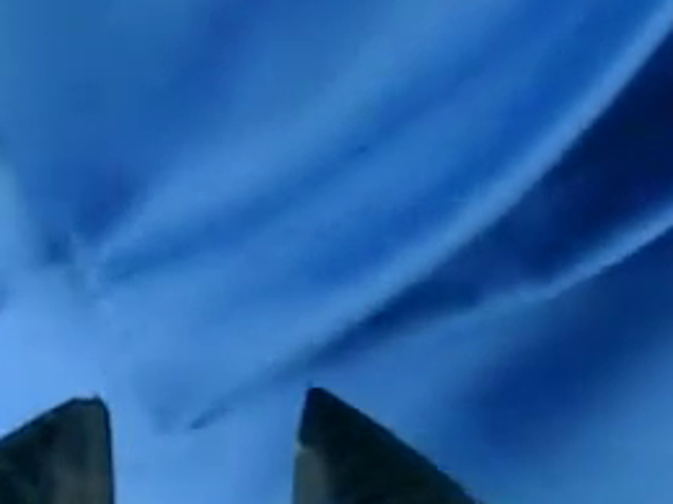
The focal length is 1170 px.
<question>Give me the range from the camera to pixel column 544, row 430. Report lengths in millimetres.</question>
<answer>149 mm</answer>
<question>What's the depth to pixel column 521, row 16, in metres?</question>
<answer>0.128 m</answer>
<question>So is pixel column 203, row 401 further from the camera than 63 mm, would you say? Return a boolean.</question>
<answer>True</answer>
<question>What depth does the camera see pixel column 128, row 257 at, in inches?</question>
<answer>5.3 in</answer>
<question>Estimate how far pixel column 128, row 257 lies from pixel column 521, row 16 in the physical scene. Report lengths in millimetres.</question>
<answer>51 mm</answer>
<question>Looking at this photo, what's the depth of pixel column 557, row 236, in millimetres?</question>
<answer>139 mm</answer>
